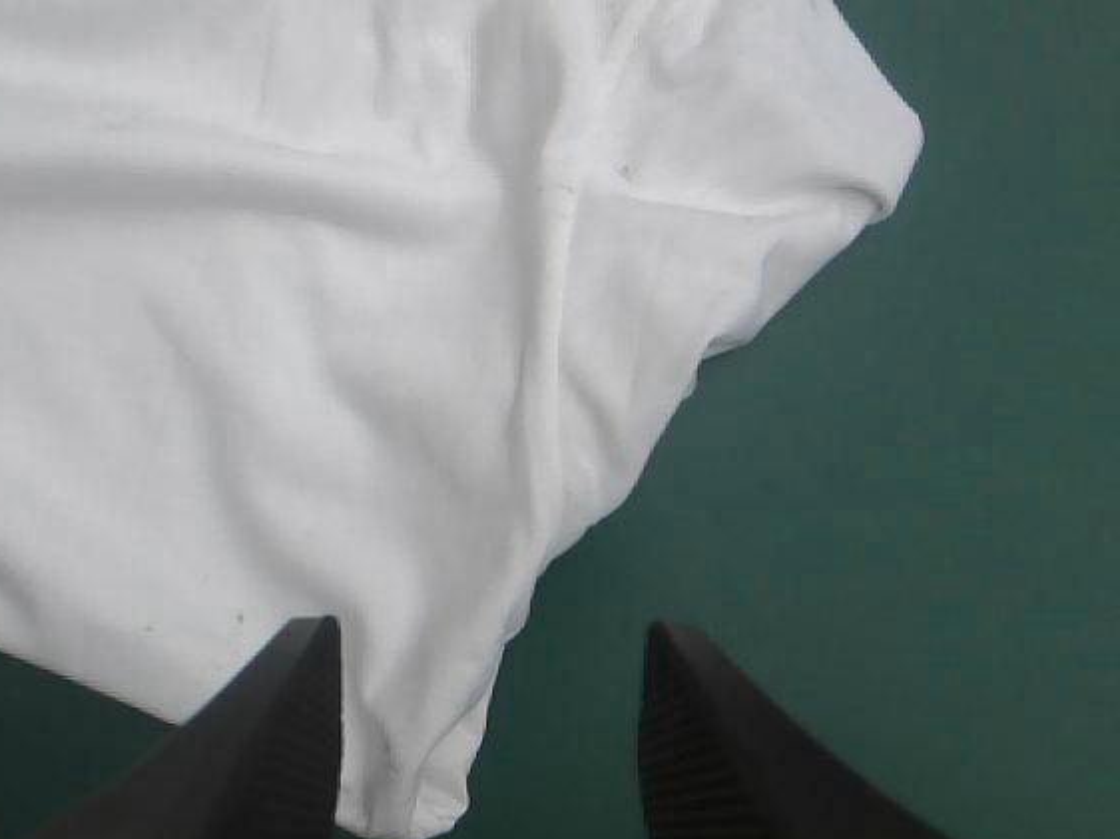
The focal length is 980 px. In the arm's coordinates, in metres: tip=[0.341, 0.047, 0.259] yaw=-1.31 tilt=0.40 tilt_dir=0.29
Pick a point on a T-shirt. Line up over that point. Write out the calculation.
T-shirt: pixel (264, 313)
Where the gripper would land: (488, 561)
Offset right in the image ≈ -0.069 m
Offset up in the image ≈ 0.073 m
Image right, in the arm's axes = (cos(yaw), sin(yaw)) = (cos(-1.31), sin(-1.31)) = (0.258, -0.966)
Image up, in the arm's axes = (-sin(yaw), cos(yaw)) = (0.966, 0.258)
Move = offset right × image right + offset up × image up = -0.069 × (0.258, -0.966) + 0.073 × (0.966, 0.258) = (0.053, 0.085) m
New position = tip + move = (0.341, 0.047) + (0.053, 0.085) = (0.394, 0.132) m
Length of the move = √(0.053² + 0.085²) = 0.100 m
Lined up before moving (within 0.02 m)? 0.100 ≥ 0.02, so no
